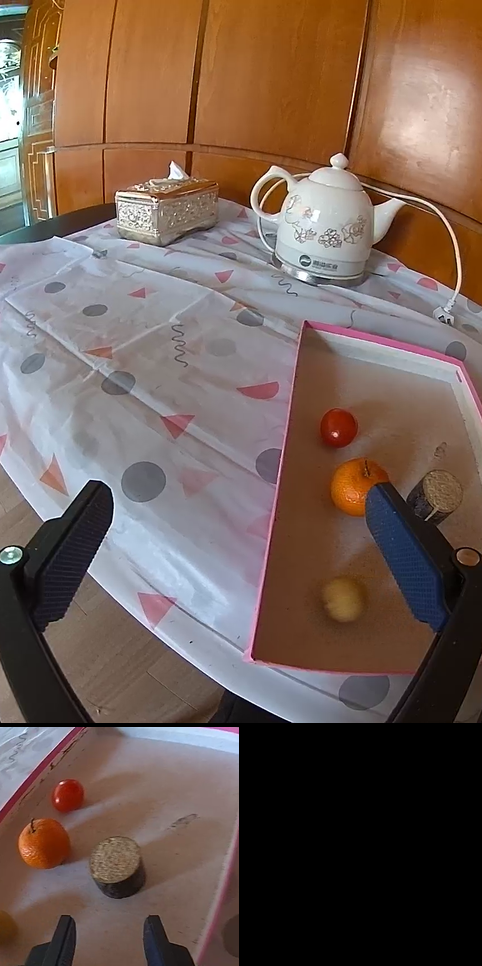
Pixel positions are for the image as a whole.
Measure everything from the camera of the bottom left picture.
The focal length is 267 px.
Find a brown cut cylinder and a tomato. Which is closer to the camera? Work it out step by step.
Brown cut cylinder: at (117, 868), depth ≈ 16.8 cm
Tomato: at (68, 795), depth ≈ 22.7 cm
Depths: 16.8 < 22.7
Closer to the camera: brown cut cylinder
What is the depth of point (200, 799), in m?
0.218
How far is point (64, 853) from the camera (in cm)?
20.0
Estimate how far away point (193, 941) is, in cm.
15.7
